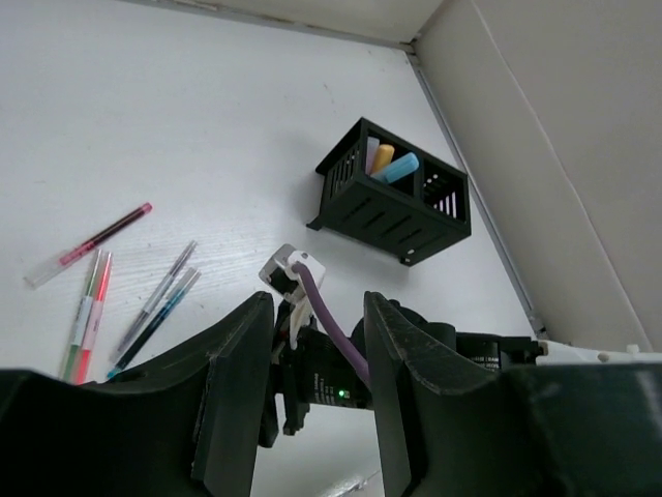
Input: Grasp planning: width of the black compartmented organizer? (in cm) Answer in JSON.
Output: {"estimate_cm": 14.9}
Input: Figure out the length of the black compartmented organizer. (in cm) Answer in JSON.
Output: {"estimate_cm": 22.9}
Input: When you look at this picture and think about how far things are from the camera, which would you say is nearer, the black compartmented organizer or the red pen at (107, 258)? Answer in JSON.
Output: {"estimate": "red pen"}
